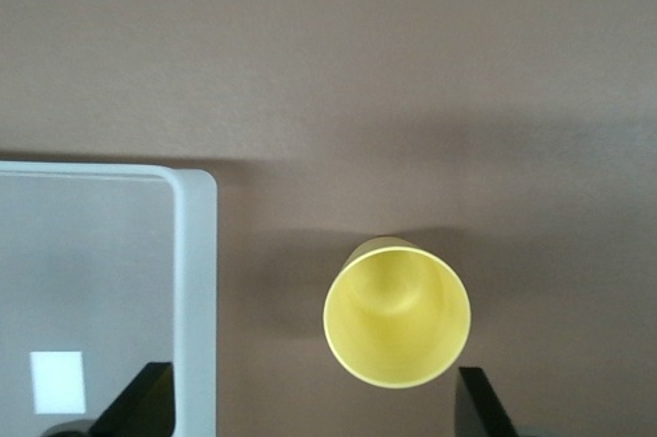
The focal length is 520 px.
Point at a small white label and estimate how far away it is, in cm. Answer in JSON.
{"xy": [56, 383], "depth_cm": 36.0}
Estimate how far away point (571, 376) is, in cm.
35.9
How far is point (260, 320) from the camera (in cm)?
35.5
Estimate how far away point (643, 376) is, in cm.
35.9
